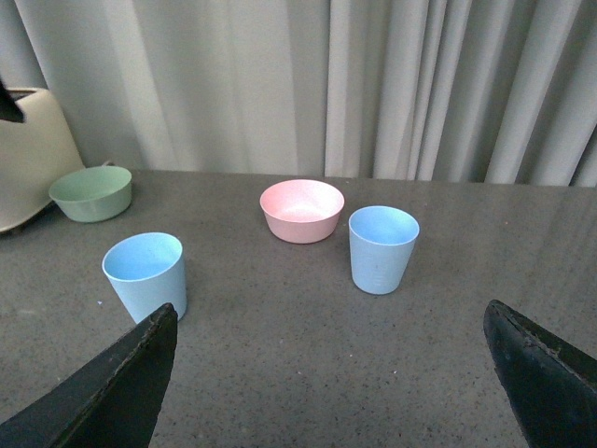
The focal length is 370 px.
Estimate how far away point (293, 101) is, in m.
0.616
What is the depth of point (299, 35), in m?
0.555
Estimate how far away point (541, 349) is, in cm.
7.9
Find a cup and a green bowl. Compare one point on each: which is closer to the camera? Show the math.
Cup: at (384, 232), depth ≈ 45.8 cm
Green bowl: at (88, 204), depth ≈ 55.6 cm
Depths: 45.8 < 55.6
Closer: cup
